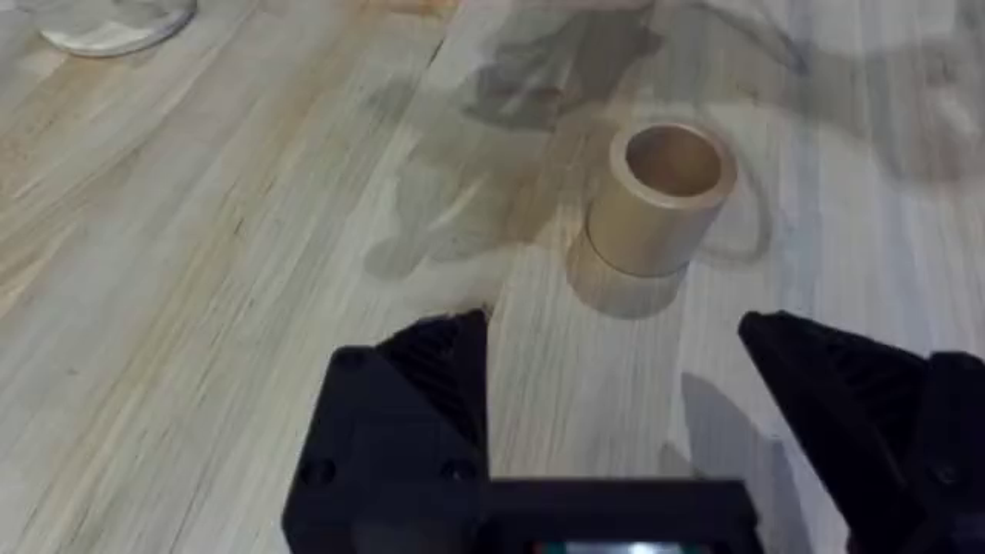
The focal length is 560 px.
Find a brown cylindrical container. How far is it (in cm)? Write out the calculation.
Location: (651, 162)
Endpoints: (635, 274), (686, 124)
Apparent span = √((686 − 635)² + (274 − 124)²) = 158 px
Physical span ≈ 7.7 cm
Depth = focal length × physical span / apparent span = 560 × 7.7 / 158 = 27.3 cm
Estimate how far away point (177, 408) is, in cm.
25.2
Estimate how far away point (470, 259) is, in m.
0.296
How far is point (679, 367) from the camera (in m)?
0.267
